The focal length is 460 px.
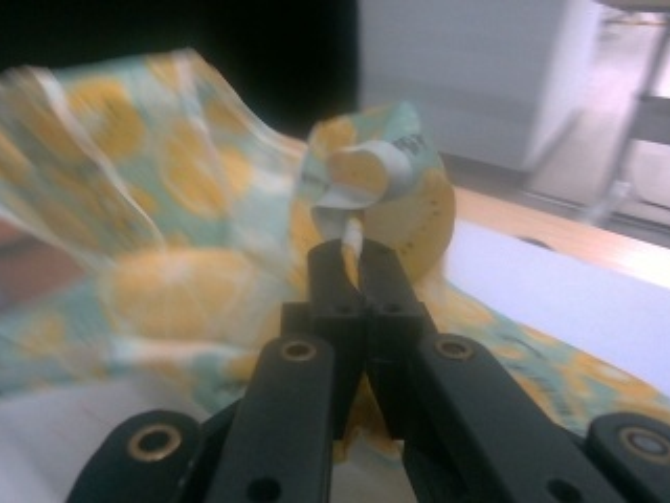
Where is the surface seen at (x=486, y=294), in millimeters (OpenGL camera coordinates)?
(135, -38, -416)

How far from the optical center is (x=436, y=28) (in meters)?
1.682

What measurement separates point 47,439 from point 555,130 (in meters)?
2.145

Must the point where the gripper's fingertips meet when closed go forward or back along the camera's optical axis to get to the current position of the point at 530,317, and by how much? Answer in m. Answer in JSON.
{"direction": "forward", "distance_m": 0.281}

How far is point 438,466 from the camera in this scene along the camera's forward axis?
6.5 centimetres

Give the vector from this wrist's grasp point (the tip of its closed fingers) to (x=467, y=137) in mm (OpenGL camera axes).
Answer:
(519, 457, -1715)

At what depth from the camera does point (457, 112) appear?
1.798m

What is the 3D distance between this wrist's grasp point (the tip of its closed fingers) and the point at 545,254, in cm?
40.5

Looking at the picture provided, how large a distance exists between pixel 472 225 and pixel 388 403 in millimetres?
458

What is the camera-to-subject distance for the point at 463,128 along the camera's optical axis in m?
1.821

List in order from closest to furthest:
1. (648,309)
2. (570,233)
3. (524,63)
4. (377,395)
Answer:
(377,395) → (648,309) → (570,233) → (524,63)

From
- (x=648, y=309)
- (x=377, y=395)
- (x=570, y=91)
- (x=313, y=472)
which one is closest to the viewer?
(x=313, y=472)

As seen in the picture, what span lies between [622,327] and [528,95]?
1475 millimetres

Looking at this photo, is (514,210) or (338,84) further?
(338,84)

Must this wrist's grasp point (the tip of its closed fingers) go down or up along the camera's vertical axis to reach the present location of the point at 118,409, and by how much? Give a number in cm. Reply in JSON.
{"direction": "down", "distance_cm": 11.1}

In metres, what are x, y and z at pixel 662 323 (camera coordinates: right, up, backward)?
(0.265, -0.059, -0.384)

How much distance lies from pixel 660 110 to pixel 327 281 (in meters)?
1.804

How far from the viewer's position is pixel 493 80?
167.5 cm

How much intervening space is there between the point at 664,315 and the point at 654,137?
1.455 m

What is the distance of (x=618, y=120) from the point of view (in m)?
2.228

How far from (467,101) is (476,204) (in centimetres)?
133.1

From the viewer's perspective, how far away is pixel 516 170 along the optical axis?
180.9cm

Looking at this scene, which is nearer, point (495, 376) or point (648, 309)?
point (495, 376)

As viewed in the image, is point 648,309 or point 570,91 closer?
point 648,309

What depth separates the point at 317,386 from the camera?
62 millimetres

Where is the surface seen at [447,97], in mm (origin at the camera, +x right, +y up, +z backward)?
(431, 596, -1788)

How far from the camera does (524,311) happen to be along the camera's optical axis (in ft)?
1.312
